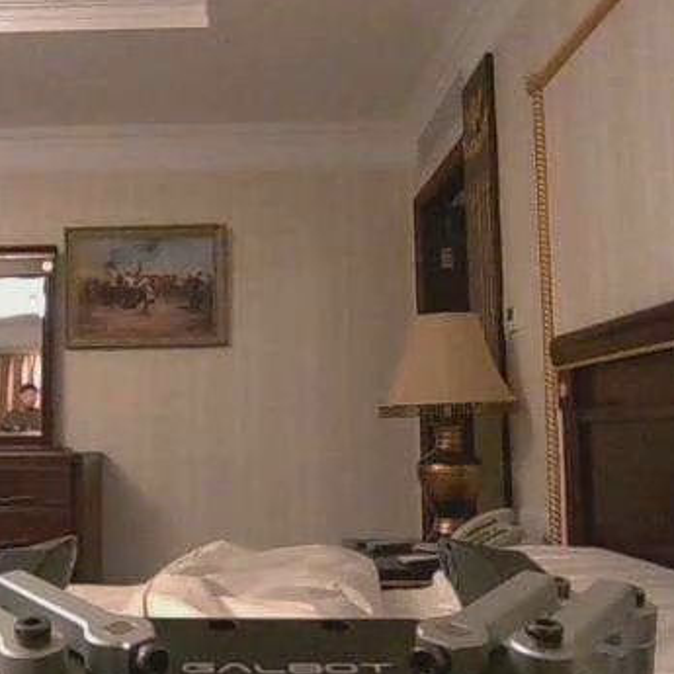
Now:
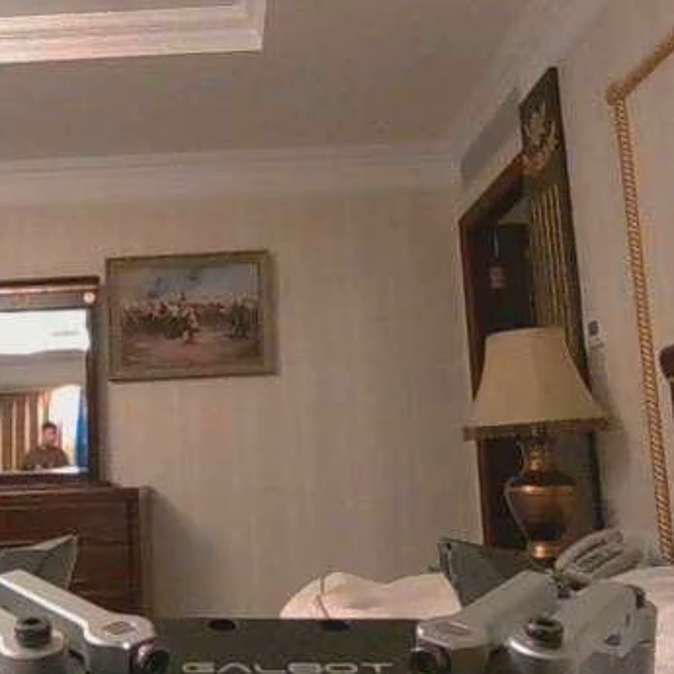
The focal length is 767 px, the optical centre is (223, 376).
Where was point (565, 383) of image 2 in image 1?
[478, 367]
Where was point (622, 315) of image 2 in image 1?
[531, 302]
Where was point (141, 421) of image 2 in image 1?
[95, 388]
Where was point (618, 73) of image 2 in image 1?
[537, 64]
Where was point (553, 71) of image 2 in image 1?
[489, 56]
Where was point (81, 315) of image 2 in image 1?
[38, 283]
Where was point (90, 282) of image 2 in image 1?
[49, 251]
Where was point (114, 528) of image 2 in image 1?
[63, 491]
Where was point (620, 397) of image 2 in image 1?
[527, 382]
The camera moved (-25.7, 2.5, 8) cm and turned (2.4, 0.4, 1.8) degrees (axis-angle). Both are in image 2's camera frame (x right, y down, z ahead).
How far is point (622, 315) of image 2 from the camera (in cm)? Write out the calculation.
In image 1: (531, 302)
Lens distortion: small
Without the rotation = (531, 302) rotated by (-2.4, -0.4, -1.8) degrees = (522, 325)
Disparity in x = 522 - 622 = -100 px
Pixels from centre = 522 - 223 = 299 px
Depth = (focal length * move right - pixels from centre * move ahead) / disparity = (767 * (-25.7) - 299 * 8) / (-100) = (-19711.9 - 2392) / (-100) = -22103.9 / (-100) = 221.0 cm
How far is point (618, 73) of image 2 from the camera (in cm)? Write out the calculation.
In image 1: (537, 64)
Lens distortion: small
Without the rotation = (537, 64) rotated by (-2.4, -0.4, -1.8) degrees = (517, 92)
Disparity in x = 517 - 618 = -101 px
Pixels from centre = 517 - 223 = 294 px
Depth = (focal length * move right - pixels from centre * move ahead) / disparity = (767 * (-25.7) - 294 * 8) / (-101) = (-19711.9 - 2352) / (-101) = -22063.9 / (-101) = 218.5 cm
